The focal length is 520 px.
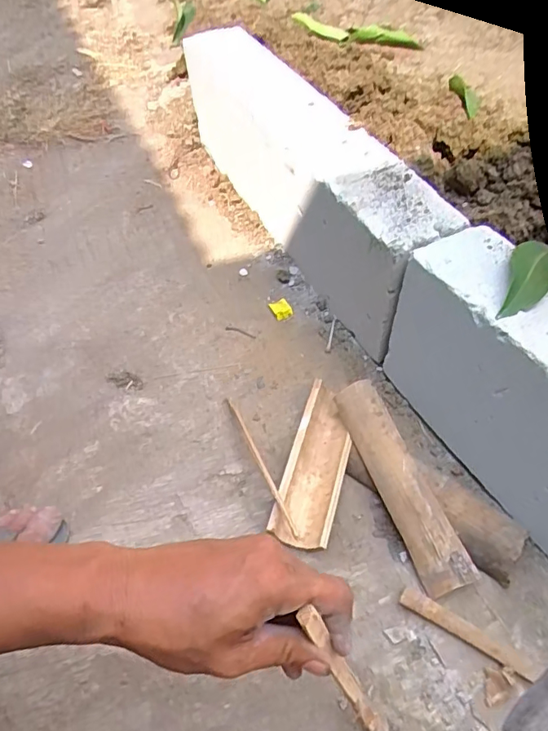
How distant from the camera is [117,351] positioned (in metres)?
0.724

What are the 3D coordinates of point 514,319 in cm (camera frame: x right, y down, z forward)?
(21.1, -4.0, 45.6)

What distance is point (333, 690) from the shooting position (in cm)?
45.9

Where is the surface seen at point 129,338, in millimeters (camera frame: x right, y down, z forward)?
(-206, -38, 737)

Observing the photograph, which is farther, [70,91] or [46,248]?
[70,91]

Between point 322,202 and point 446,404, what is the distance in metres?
0.277

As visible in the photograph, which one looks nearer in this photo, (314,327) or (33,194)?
(314,327)

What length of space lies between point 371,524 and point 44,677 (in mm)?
347

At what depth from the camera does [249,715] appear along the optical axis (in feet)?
1.495

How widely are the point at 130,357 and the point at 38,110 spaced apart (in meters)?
0.647

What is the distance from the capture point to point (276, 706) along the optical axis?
45.8cm

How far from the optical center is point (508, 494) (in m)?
0.534

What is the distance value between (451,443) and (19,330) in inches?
23.86

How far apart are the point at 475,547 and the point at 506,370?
0.177m

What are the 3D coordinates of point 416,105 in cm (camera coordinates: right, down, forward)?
(22.5, -41.1, 82.2)

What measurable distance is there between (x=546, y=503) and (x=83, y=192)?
0.858 meters

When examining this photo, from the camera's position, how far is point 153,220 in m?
0.891

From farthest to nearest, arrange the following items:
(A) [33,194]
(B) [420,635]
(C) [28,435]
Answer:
(A) [33,194], (C) [28,435], (B) [420,635]

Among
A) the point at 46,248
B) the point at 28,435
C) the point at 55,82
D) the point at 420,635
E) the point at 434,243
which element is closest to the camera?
the point at 420,635

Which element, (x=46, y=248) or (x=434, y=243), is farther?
(x=46, y=248)

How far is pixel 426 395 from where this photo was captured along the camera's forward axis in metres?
0.603

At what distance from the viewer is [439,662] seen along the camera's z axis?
1.530ft

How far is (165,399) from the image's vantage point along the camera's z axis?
0.684 metres
